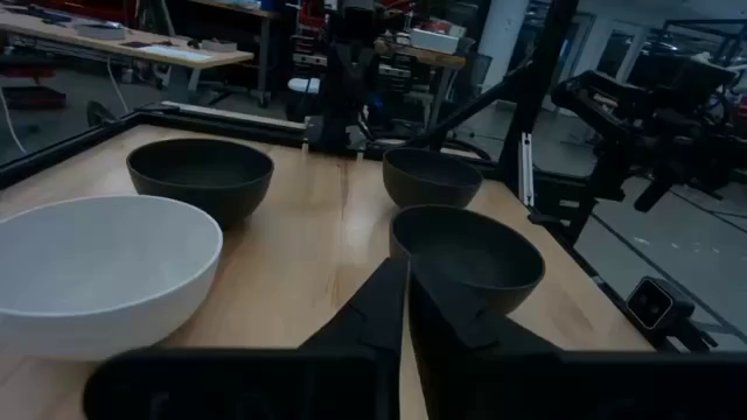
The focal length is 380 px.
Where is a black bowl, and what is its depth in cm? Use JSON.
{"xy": [206, 173], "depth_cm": 48.5}
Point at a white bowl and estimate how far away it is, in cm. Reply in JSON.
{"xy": [110, 257], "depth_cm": 30.7}
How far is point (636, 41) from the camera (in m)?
4.753
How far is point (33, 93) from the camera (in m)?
2.942
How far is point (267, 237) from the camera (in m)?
0.442
